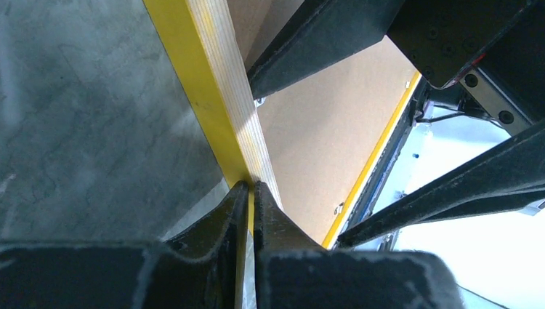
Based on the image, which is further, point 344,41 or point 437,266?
point 344,41

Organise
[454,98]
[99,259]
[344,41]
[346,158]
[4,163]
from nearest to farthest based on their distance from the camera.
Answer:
[99,259] → [4,163] → [344,41] → [346,158] → [454,98]

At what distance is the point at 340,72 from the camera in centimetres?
23.6

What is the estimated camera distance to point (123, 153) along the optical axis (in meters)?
0.103

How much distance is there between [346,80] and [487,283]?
1892 mm

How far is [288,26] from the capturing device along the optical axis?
11.2 cm

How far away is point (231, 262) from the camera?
7.6cm

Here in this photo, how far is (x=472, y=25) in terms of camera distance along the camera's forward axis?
11.7cm

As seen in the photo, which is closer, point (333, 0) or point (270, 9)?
point (333, 0)

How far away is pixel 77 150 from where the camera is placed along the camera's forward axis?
0.294ft

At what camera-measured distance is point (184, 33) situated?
0.093m

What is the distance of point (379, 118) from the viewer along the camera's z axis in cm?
35.5

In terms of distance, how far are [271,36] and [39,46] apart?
10.2 cm

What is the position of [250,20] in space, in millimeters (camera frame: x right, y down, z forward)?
(-10, -59, 136)

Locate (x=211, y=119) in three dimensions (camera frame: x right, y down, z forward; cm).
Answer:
(-2.4, -1.4, 12.2)

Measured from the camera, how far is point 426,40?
13.6cm

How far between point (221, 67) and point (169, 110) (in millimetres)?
27

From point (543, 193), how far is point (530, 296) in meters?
1.968

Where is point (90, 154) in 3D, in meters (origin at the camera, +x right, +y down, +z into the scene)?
(-0.055, 0.000, 0.093)

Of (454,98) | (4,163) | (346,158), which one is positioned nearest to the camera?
(4,163)

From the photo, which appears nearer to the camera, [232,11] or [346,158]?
[232,11]

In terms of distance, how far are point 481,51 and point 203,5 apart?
105mm
